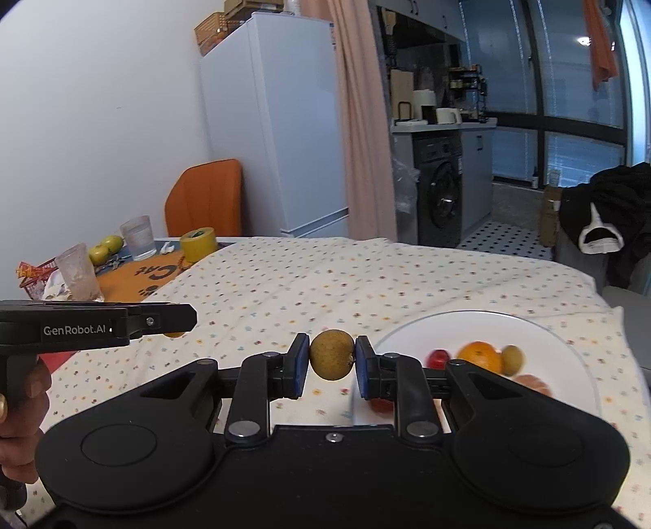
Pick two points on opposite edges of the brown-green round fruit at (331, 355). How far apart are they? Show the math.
Real size ≈ 2.3 cm
Opposite edges: (331, 329), (331, 380)
Size in the image = 380 - 329 = 51 px
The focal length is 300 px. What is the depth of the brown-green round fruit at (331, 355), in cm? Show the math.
Distance = focal length * real size / size in the image = 300 * 2.3 / 51 = 13.5 cm
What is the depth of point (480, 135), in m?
2.043
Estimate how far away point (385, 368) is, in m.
0.100
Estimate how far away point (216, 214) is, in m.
1.160
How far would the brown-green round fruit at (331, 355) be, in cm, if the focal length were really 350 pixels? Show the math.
Distance = focal length * real size / size in the image = 350 * 2.3 / 51 = 15.8 cm
